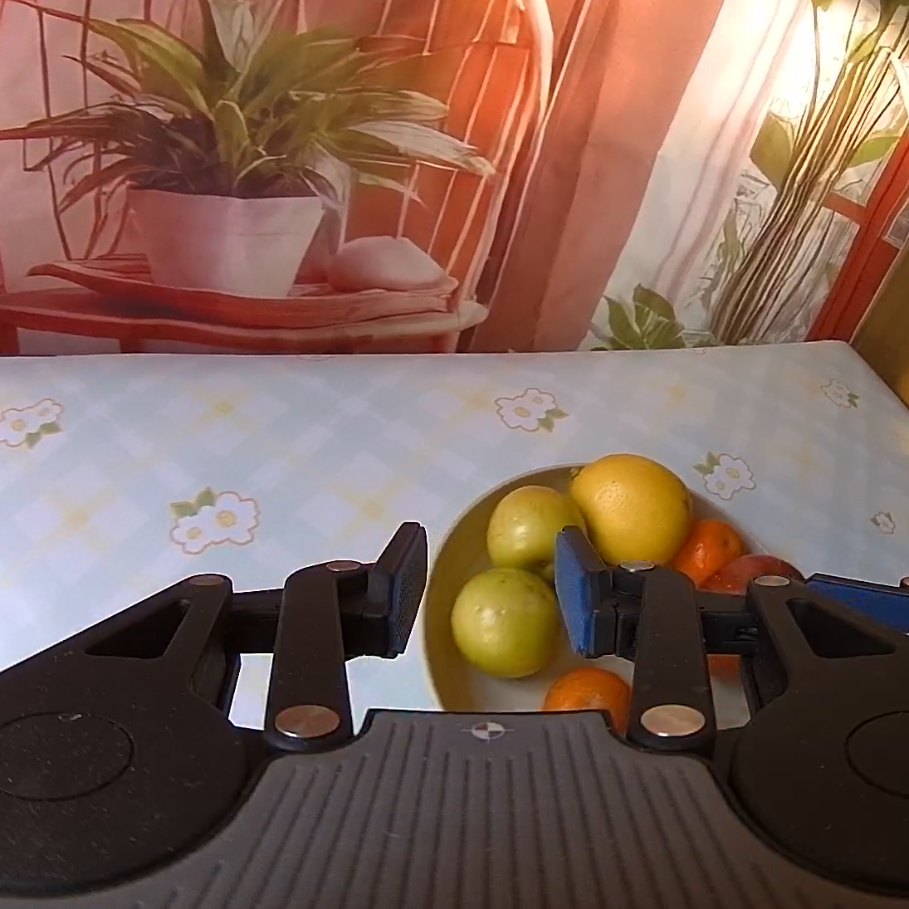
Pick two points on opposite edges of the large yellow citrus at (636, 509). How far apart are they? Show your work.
Physical size ~ 5.3 cm
Edge pixels: (579, 509), (691, 509)
Size in the image = 691 - 579 = 112 px
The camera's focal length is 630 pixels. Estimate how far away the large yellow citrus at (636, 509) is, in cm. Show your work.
Distance from the camera = focal length * physical size / size in the image = 630 * 5.3 / 112 = 29.8 cm
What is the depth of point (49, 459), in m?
0.269
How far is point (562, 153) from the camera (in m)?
0.433
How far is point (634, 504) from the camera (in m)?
0.277
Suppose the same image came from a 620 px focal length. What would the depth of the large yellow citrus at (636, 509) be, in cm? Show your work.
Distance from the camera = focal length * physical size / size in the image = 620 * 5.3 / 112 = 29.3 cm
